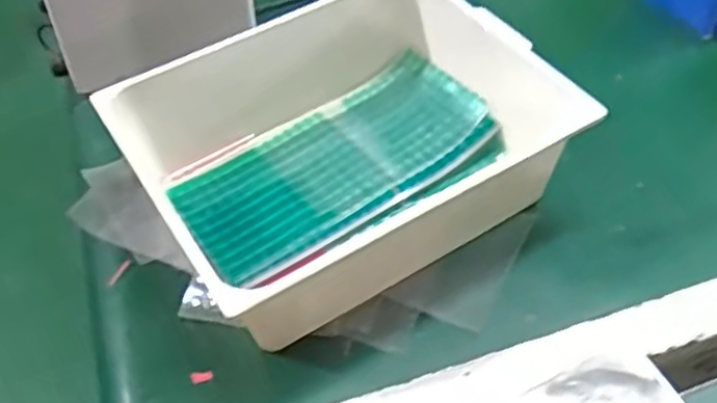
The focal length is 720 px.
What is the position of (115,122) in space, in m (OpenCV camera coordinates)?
(-0.228, -0.075, 0.680)

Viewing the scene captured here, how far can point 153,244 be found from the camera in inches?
26.37

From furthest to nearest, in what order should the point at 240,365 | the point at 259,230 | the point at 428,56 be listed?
the point at 428,56 → the point at 259,230 → the point at 240,365

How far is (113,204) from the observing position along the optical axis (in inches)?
27.54

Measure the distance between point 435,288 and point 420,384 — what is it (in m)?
0.094

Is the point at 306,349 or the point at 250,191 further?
the point at 250,191

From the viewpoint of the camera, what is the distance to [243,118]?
0.757m

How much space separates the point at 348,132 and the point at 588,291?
0.944 ft

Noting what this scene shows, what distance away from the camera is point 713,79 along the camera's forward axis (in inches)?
32.66

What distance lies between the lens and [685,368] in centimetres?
62.8

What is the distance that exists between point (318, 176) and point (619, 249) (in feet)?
0.956

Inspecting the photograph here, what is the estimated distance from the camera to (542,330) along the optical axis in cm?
59.9

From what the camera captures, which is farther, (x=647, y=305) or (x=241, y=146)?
(x=241, y=146)

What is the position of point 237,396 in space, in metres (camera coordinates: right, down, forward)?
(-0.098, 0.157, 0.579)

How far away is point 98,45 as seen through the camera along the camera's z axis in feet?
2.631

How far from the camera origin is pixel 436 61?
30.26 inches

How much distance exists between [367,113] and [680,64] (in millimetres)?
382

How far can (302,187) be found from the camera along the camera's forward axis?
2.311 ft

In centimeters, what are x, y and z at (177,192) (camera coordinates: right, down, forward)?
(-17.4, -0.8, 69.4)

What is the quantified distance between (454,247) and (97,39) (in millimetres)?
456

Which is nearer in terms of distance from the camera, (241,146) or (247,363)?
(247,363)

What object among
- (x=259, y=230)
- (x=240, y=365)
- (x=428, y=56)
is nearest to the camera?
(x=240, y=365)

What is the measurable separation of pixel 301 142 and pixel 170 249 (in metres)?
0.171
